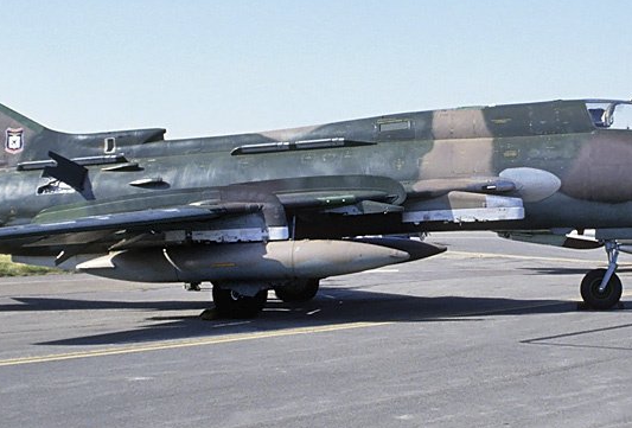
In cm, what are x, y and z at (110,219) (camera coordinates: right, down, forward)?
(-304, 9, 1485)

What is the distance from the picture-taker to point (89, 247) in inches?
648

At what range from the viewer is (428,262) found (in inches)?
1178

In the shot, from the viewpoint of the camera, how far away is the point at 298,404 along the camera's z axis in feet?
27.3

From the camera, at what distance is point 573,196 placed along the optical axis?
49.7ft

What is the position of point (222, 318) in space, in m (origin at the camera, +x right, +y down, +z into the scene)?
(-1.48, 1.65, 15.77)

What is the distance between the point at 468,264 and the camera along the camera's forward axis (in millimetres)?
28788

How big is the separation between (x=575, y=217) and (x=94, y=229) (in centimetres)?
734

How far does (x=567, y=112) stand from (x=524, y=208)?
1.80 m

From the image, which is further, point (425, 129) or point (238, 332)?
point (425, 129)

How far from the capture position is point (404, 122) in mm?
16623

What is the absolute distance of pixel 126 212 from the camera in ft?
53.6

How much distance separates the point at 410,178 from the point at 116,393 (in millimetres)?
7932

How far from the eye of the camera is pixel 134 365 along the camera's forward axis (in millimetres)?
10674

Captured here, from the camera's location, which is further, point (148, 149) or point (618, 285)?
point (148, 149)

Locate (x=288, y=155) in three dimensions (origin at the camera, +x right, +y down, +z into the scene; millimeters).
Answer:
(-459, -990, 16836)

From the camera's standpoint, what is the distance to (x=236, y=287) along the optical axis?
614 inches

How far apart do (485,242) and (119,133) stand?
27.5 meters

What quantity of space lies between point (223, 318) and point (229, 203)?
1.83 metres

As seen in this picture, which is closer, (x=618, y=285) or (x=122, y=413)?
(x=122, y=413)

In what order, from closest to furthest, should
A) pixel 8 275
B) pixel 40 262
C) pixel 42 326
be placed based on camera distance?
pixel 42 326 → pixel 40 262 → pixel 8 275

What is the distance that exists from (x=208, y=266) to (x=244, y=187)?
1.68 meters

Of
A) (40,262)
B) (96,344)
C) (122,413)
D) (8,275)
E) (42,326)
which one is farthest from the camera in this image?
(8,275)
